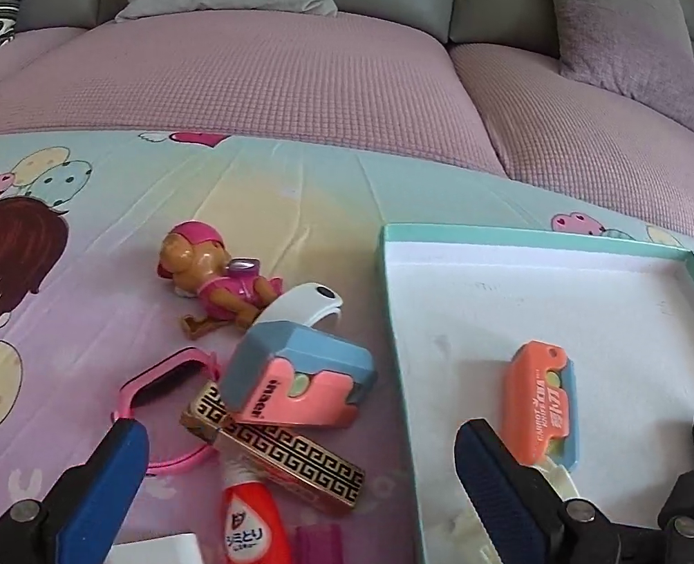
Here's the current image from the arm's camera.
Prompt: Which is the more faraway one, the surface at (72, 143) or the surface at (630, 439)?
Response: The surface at (72, 143)

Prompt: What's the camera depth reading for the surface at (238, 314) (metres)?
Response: 0.201 m

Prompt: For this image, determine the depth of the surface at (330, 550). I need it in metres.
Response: 0.148 m

